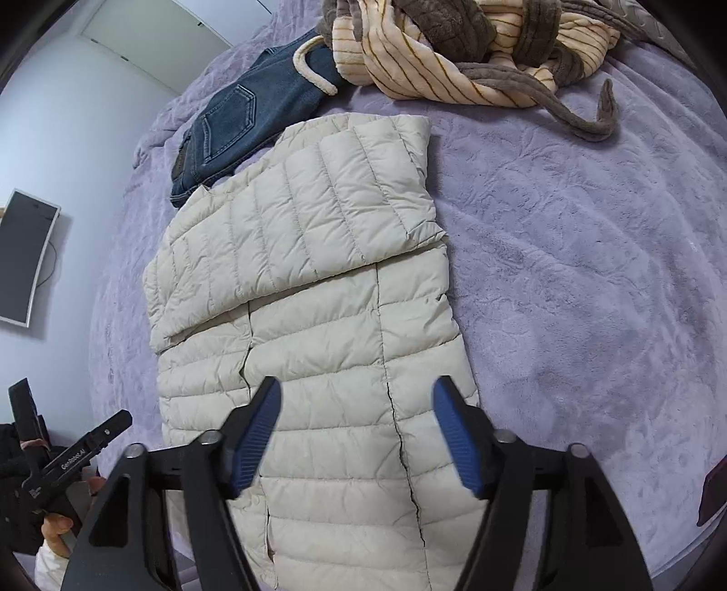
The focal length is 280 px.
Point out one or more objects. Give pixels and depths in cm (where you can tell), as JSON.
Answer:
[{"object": "purple bedspread", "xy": [582, 273], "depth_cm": 17.0}, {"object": "dark monitor", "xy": [23, 259]}, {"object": "cream quilted puffer jacket", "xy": [327, 318], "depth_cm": 22.8}]

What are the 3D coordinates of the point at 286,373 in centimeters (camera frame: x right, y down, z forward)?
(-6.0, 5.4, 23.3)

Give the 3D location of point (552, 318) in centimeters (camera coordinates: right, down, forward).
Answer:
(15.1, 0.6, 17.7)

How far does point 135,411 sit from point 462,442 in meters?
0.601

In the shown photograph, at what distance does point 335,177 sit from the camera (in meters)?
0.233

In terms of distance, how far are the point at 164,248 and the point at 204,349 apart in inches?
8.65

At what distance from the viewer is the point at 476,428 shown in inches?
3.07

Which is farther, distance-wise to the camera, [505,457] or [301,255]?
[301,255]

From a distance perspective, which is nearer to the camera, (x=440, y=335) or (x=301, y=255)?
(x=440, y=335)

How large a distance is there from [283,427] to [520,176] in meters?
0.311

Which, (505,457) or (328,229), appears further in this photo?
(328,229)

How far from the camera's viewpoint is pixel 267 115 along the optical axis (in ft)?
1.139

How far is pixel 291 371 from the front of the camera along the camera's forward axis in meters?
0.231

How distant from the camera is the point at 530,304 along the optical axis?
0.614 ft

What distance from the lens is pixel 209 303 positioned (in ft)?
0.901

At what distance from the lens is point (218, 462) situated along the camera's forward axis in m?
0.065

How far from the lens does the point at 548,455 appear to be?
0.212 feet
